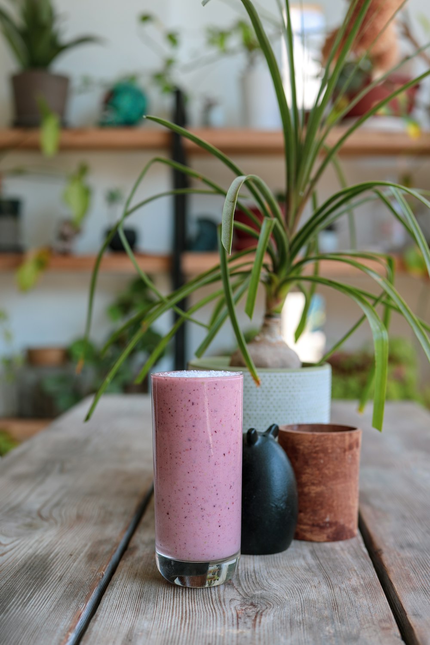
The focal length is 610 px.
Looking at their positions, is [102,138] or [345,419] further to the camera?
[102,138]

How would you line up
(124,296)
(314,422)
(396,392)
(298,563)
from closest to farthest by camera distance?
(298,563) → (314,422) → (396,392) → (124,296)

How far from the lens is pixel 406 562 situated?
52cm

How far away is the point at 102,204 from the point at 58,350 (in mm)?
718

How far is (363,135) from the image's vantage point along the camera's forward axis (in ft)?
7.78

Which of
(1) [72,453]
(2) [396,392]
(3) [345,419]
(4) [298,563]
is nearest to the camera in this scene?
(4) [298,563]

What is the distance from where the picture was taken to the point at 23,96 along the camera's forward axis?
8.10 feet

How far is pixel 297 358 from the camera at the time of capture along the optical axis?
27.3 inches

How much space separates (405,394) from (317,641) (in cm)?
199

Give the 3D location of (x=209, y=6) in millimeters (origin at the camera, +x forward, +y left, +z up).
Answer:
(2785, 25, 1452)

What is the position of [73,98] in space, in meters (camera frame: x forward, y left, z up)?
(2.78, 0.65, 1.03)

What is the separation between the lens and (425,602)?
0.44 m

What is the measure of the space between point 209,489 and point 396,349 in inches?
77.8

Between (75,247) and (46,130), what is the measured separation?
23.9 inches

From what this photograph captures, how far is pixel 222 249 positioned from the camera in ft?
1.86

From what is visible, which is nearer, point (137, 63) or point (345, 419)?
point (345, 419)

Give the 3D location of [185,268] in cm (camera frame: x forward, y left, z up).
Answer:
(245, 12, 22)

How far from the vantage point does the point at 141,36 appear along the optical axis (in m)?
2.73

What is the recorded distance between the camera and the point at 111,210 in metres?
2.81

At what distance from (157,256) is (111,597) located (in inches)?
82.3

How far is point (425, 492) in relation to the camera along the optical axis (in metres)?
0.74

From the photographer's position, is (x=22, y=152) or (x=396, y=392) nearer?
(x=396, y=392)

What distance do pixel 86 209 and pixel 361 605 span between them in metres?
2.19
